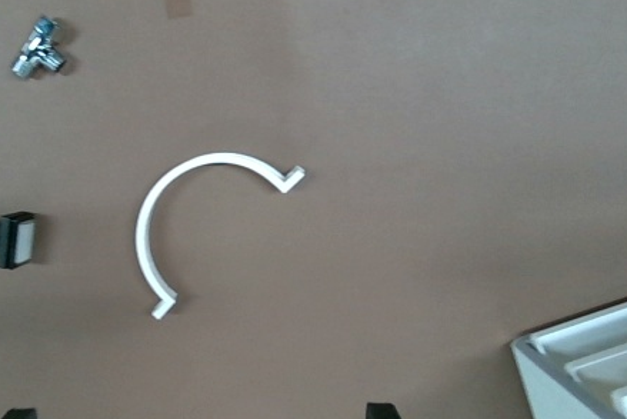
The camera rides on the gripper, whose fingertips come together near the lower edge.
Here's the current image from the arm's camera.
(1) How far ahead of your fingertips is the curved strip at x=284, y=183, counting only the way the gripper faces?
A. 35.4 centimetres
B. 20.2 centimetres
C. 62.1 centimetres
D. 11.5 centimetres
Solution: A. 35.4 centimetres
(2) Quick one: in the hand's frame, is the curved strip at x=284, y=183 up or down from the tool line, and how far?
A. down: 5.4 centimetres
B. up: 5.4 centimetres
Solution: B. up: 5.4 centimetres
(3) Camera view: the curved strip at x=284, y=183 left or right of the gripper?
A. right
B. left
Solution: A. right
